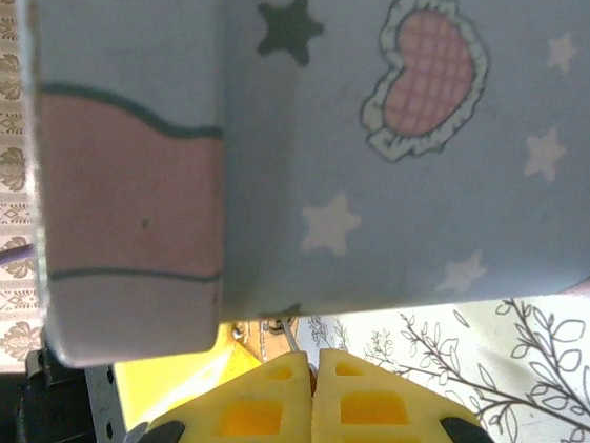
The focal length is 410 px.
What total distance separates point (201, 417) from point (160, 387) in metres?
0.058

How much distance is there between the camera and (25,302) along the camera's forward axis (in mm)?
679

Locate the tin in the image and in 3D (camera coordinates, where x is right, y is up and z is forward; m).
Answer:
[386, 120], at (0.010, 0.011, 0.044)

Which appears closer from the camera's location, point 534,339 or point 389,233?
point 389,233

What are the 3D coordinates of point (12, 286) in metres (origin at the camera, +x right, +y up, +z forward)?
(-0.457, -0.105, 0.671)

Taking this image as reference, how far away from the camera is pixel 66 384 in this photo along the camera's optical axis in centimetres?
15.7

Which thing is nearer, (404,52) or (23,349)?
(404,52)

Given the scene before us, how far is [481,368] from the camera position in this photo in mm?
88

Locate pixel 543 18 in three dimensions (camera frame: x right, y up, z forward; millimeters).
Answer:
(27, 22, 43)

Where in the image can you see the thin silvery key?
[291,337]

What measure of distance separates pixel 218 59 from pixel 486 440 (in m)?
0.060

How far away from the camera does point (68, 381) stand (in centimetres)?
15.7

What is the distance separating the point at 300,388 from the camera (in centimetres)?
7.3

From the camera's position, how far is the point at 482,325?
8.7cm

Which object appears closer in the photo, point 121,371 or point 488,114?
point 488,114

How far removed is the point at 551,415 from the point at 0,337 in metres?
0.811

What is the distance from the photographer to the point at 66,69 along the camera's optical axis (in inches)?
1.40

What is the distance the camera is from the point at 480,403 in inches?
3.46
